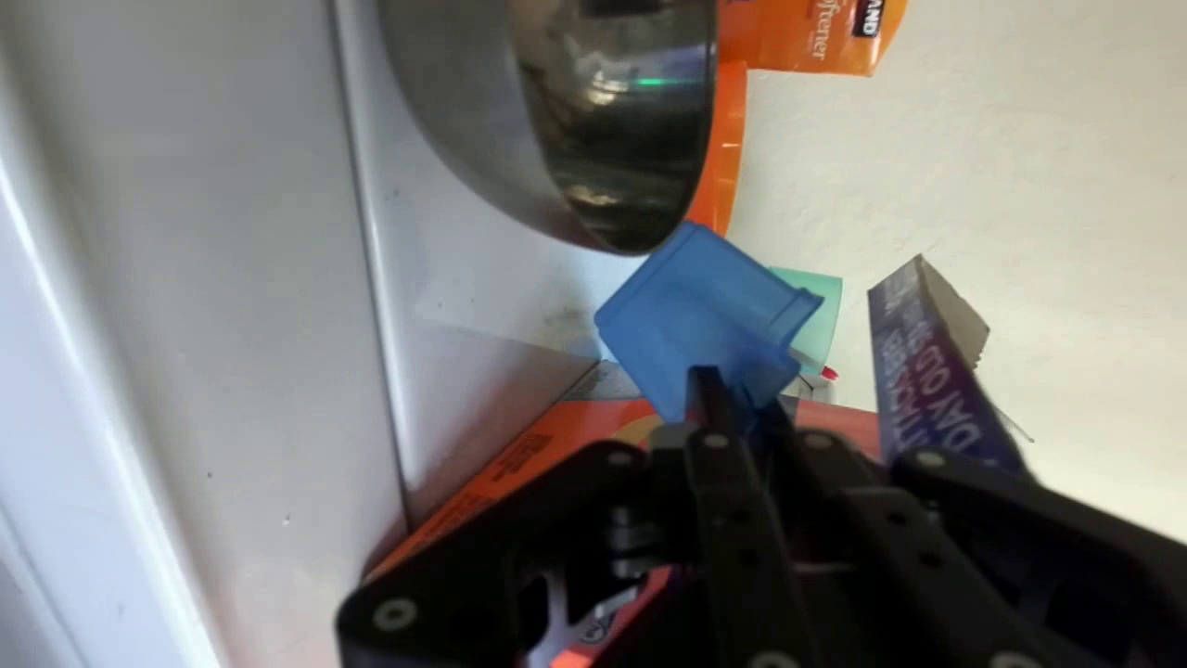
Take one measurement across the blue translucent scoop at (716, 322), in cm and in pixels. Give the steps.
True size ≈ 4.8 cm
Opposite edges: (644, 395), (769, 270)
Size in pixels = √((769 − 644)² + (395 − 270)²) = 177 px
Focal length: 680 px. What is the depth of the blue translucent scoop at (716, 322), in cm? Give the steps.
Distance = focal length × true size ÷ size in pixels = 680 × 4.8 ÷ 177 = 18.4 cm
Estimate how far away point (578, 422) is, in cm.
30.8
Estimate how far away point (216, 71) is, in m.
0.129
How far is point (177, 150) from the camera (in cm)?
12.5
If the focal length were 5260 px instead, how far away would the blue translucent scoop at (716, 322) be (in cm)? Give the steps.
Distance = focal length × true size ÷ size in pixels = 5260 × 4.8 ÷ 177 = 142.6 cm
